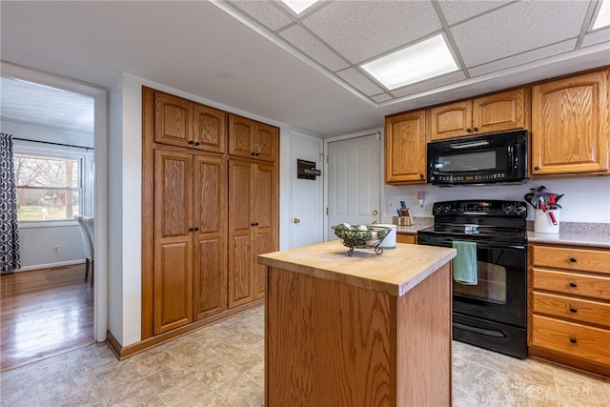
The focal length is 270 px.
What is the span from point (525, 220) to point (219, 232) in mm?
2881

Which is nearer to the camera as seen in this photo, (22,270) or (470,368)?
(470,368)

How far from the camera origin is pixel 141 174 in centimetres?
218

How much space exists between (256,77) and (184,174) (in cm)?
106

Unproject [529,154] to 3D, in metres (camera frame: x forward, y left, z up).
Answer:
(2.23, -1.86, 0.40)

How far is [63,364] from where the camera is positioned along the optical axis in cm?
197

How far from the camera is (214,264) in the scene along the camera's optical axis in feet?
8.84

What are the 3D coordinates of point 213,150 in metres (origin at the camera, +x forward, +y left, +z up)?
(2.66, 0.90, 0.53)

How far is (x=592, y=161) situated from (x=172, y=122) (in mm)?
3331

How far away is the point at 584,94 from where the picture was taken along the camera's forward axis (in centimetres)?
201

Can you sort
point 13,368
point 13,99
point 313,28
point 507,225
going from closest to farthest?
point 313,28 → point 13,368 → point 507,225 → point 13,99

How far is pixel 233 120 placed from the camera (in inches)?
112

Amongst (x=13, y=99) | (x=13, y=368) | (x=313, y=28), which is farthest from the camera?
(x=13, y=99)

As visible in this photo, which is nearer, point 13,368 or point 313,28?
point 313,28

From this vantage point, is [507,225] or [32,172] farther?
[32,172]

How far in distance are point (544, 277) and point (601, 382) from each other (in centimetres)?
69

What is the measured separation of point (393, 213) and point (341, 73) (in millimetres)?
1897

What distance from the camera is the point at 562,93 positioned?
2.09 metres

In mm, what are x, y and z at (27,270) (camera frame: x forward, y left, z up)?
(4312, 4446, -1068)

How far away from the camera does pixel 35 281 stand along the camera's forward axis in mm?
3836

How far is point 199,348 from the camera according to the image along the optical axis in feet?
7.30

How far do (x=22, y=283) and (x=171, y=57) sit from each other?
410cm

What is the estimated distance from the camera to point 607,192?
218 cm
